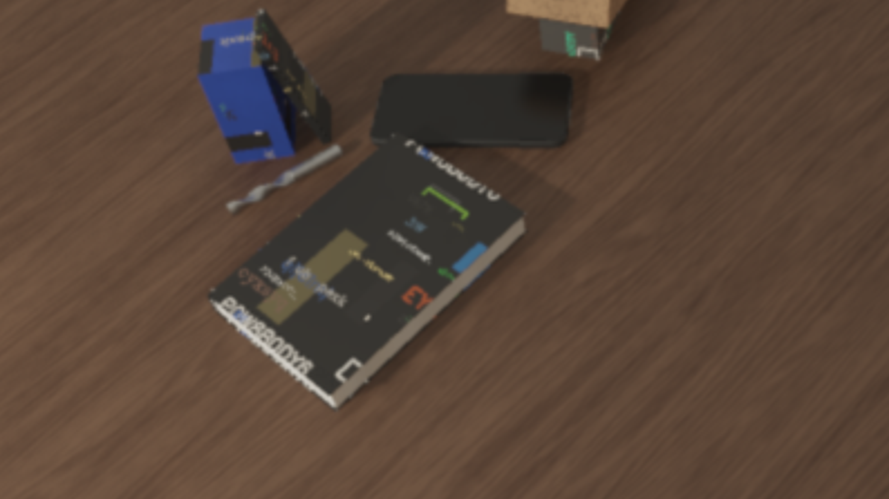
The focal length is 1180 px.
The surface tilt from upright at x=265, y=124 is 0°.
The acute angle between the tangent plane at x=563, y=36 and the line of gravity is 0°.
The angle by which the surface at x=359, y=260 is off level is 0°.
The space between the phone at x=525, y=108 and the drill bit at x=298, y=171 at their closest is 2.4 cm.
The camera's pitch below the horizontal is 52°.
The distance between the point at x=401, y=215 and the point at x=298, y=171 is 10.6 cm.
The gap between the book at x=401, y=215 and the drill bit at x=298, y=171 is 3.1 cm.
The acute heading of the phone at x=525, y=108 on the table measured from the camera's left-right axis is 9°.
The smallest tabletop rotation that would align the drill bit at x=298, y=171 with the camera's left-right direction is 31°.
